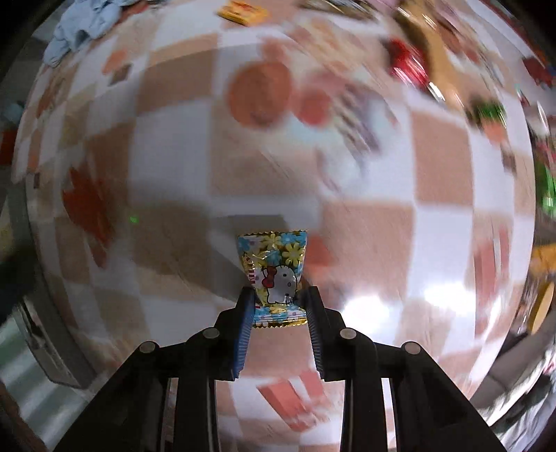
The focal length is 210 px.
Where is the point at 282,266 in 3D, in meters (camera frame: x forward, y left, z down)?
(0.107, -0.001, 0.015)

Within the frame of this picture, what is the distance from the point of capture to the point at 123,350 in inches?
4.89

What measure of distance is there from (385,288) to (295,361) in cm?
7.1

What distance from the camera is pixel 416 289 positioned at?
0.11 metres

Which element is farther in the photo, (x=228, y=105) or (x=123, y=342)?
(x=123, y=342)

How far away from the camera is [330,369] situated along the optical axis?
2.43 inches

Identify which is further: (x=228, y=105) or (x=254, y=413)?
(x=254, y=413)

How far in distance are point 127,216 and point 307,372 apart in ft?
0.50

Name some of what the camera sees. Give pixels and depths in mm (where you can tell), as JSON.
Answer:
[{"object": "yellow packet", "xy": [243, 12]}, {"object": "small Hello Kitty snack packet", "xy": [274, 271], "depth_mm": 107}]

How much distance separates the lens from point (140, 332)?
0.393 feet

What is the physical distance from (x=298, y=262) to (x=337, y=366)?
0.180 feet

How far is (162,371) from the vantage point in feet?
0.19

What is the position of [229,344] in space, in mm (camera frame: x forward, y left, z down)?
(71, 19, 40)

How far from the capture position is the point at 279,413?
0.427 feet

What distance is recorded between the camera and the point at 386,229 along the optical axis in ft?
0.34

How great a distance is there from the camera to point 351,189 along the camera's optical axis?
102 millimetres

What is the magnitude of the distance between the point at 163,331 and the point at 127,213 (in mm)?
80

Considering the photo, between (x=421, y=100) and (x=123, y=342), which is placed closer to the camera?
(x=421, y=100)
